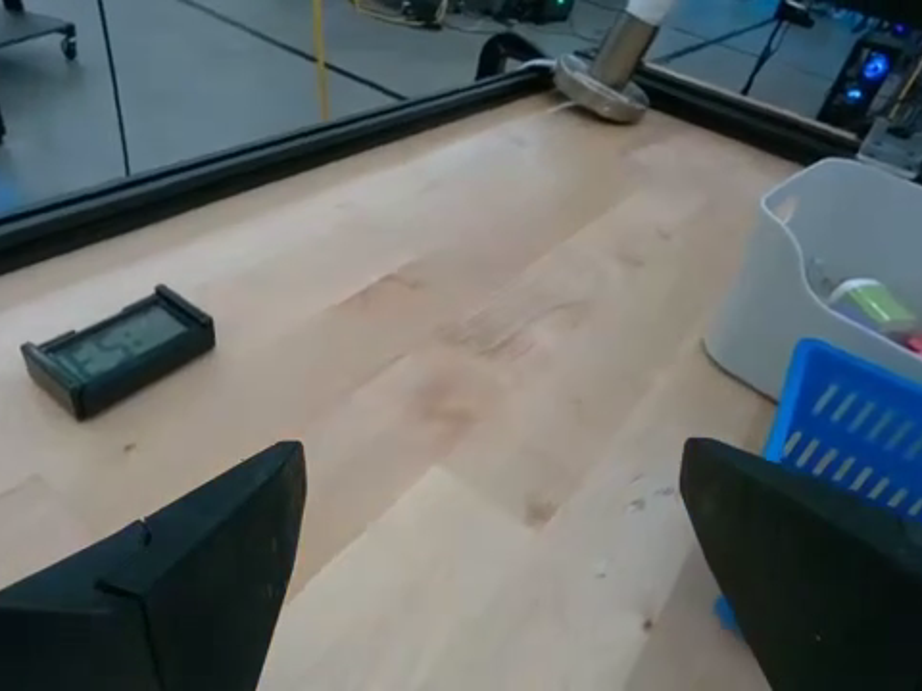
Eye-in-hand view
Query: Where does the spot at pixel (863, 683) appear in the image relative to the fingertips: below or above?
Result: below
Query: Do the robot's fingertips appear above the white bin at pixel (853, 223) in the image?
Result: no
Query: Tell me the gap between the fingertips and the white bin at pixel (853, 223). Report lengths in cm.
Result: around 33.4 cm
